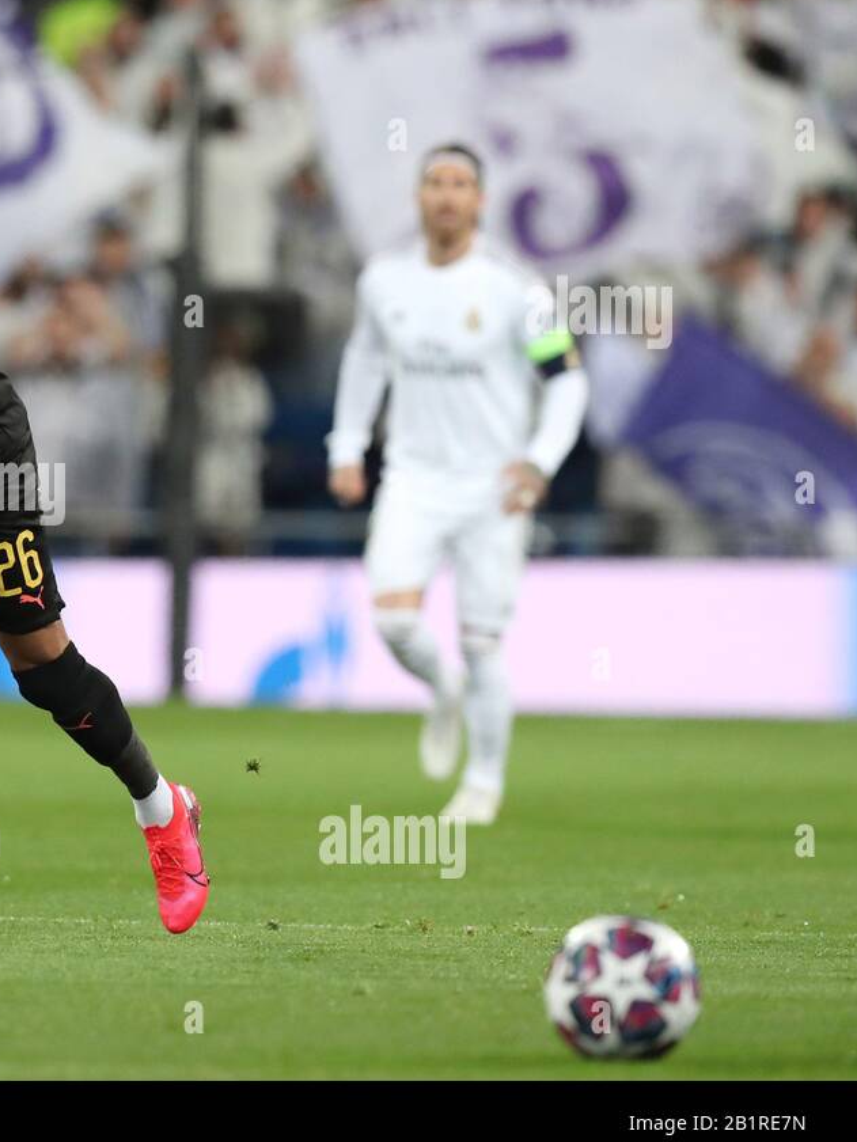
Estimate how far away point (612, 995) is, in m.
6.254
